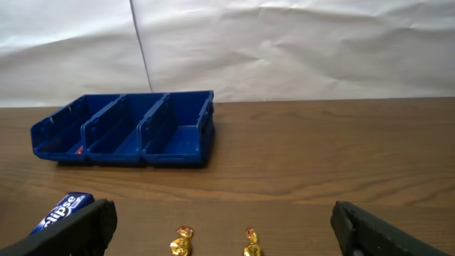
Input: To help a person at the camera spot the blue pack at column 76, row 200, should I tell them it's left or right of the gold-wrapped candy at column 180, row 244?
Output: left
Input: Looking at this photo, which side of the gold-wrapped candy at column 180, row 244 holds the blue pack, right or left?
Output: left
